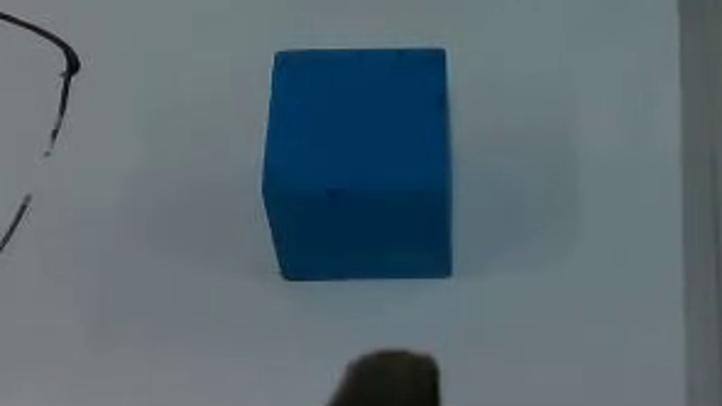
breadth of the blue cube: 2 in
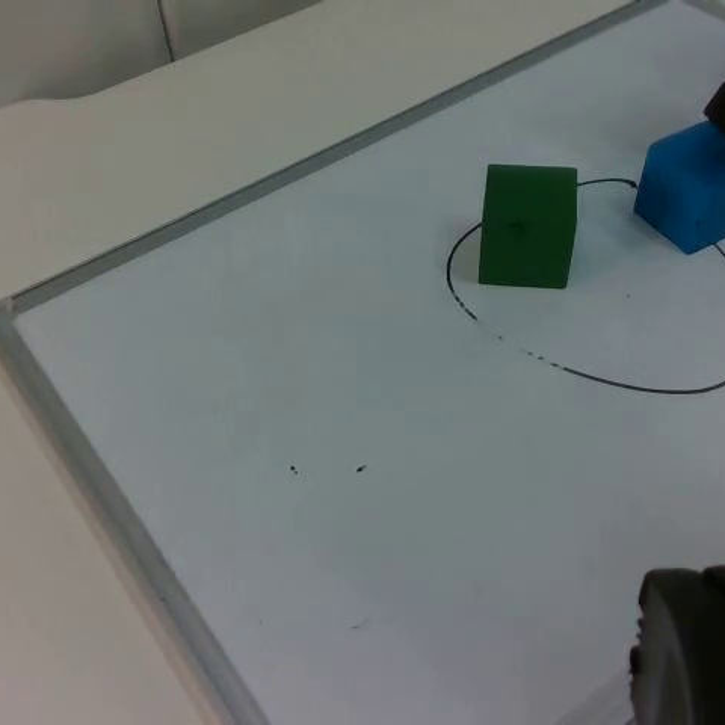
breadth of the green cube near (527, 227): 2 in
